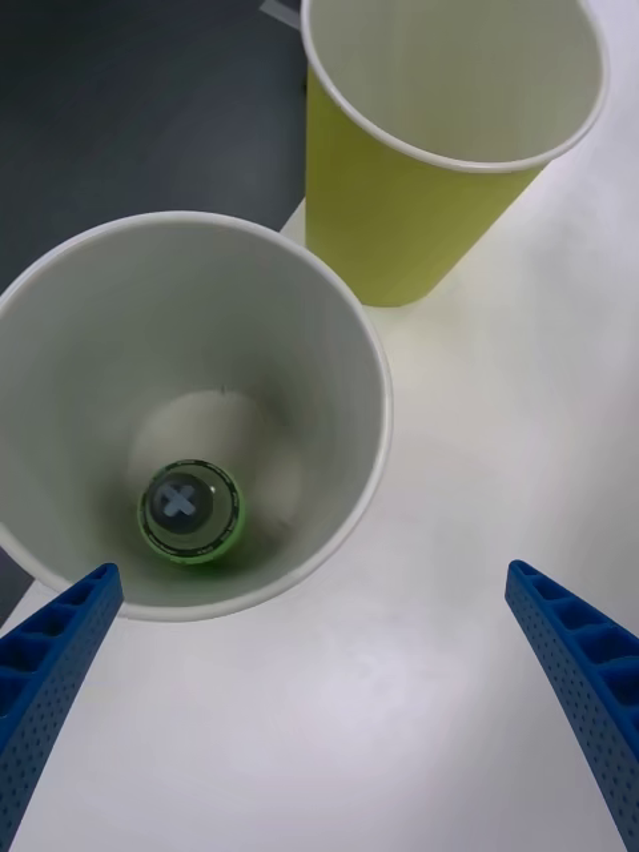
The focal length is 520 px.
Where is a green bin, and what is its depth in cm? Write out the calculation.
Location: (400, 201)
Edges: (306, 153), (562, 153)
Span in pixels = 562 - 306 = 256 px
Actual span ~ 18.5 cm
Depth = focal length * actual span / span in pixels = 520 * 18.5 / 256 = 37.6 cm
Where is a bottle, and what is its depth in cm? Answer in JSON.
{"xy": [193, 511], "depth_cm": 29.7}
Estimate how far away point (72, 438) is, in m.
0.351
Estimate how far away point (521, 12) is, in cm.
37.8
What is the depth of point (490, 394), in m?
0.532
